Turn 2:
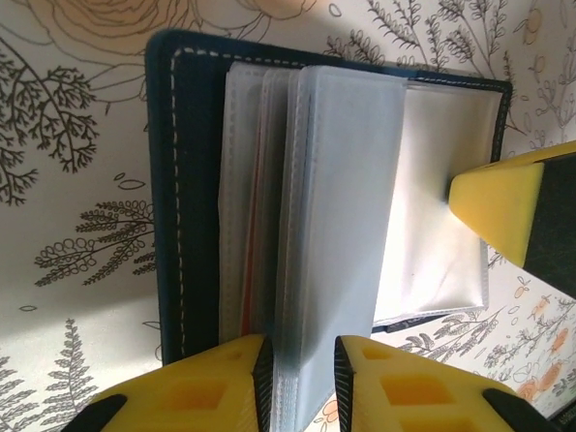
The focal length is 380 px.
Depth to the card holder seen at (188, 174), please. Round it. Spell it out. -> nine centimetres
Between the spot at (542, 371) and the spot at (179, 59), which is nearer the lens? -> the spot at (179, 59)
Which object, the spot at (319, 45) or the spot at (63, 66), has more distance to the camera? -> the spot at (319, 45)
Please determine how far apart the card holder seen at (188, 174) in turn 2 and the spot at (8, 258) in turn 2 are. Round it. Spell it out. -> five centimetres
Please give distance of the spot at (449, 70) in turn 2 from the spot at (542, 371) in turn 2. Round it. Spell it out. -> twenty-seven centimetres
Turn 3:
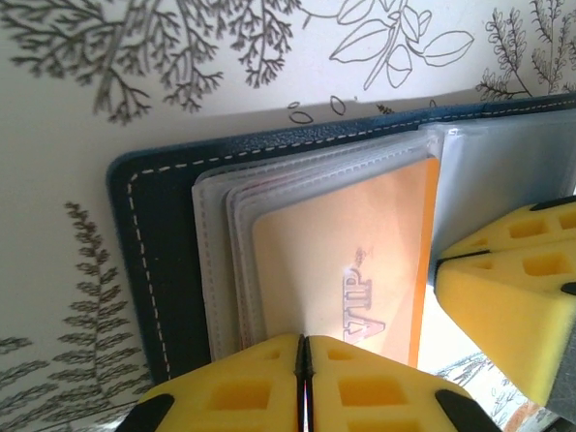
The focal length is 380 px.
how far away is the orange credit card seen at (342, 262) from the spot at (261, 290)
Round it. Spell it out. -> two centimetres
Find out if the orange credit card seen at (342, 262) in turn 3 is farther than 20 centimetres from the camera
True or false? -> false
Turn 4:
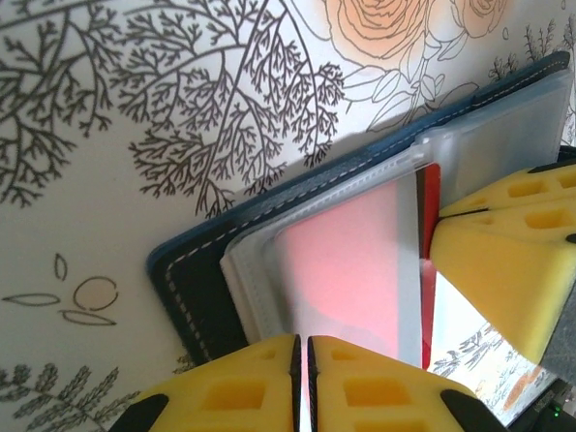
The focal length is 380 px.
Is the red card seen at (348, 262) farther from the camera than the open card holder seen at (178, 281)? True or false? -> true
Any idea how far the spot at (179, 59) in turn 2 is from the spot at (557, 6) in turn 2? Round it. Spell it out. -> seventeen centimetres
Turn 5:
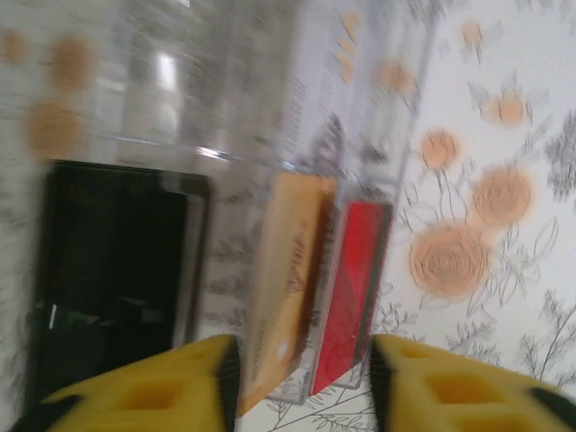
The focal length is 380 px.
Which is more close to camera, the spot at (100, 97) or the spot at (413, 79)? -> the spot at (413, 79)
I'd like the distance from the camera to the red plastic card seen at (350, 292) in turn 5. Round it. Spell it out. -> seventeen centimetres
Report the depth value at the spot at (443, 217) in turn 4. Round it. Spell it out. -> eleven centimetres
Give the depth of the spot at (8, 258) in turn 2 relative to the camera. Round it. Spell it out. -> nine centimetres
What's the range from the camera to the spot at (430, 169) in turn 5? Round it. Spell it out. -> nineteen centimetres
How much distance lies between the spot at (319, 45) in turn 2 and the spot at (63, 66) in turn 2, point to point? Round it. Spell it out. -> seven centimetres
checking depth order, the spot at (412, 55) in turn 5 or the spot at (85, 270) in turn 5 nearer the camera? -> the spot at (85, 270) in turn 5
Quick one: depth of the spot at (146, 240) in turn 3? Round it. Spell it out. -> seven centimetres
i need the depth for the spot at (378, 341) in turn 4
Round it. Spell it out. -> thirteen centimetres
